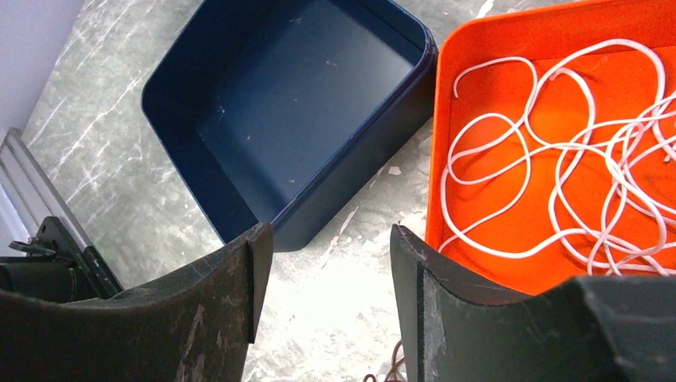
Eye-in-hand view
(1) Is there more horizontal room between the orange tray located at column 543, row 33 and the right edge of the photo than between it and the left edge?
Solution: no
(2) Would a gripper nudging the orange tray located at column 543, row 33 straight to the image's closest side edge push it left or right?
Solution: right
